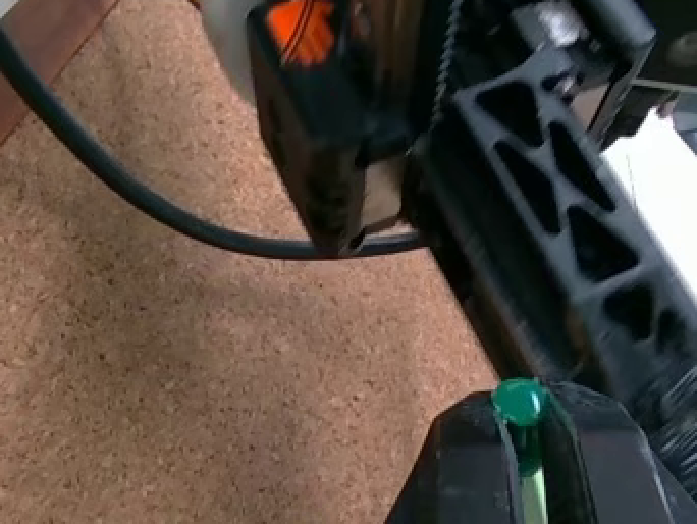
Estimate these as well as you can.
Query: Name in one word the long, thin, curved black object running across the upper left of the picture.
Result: cable
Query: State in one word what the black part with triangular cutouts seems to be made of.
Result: plastic
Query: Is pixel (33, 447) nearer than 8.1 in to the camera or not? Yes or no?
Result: yes
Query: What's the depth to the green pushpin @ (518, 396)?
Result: 3.6 in
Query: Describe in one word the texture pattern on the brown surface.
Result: speckled
